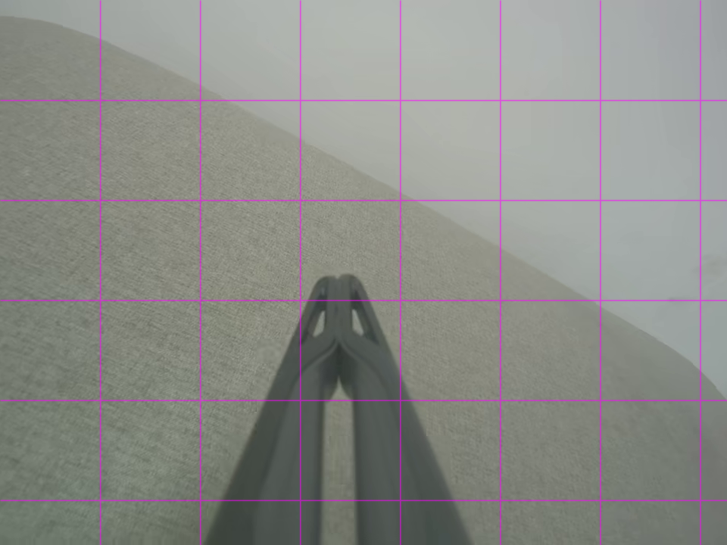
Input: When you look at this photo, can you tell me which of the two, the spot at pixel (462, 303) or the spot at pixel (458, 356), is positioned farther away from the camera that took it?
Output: spot at pixel (462, 303)
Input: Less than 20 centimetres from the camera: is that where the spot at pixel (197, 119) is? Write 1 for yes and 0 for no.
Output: 0
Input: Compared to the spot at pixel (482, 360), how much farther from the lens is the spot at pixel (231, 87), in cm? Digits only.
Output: 29.4
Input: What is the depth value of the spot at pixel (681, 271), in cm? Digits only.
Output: 73.0
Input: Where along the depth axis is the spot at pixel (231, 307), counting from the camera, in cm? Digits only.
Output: 20.9
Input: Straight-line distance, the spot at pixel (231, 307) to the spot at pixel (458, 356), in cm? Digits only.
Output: 16.6
